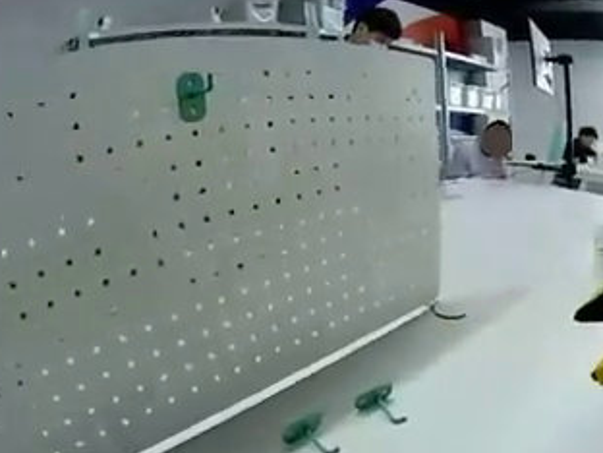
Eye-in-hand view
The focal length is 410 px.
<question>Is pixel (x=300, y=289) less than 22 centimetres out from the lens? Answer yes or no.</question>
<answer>no</answer>
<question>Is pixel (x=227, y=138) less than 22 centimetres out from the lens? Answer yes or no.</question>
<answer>no</answer>
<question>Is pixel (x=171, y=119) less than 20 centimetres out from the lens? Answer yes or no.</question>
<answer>no</answer>
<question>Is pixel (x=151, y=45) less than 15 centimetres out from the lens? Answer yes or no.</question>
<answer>no</answer>
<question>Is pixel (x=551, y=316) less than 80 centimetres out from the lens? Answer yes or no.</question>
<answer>yes</answer>
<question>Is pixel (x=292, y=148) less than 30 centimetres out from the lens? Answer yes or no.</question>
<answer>no</answer>
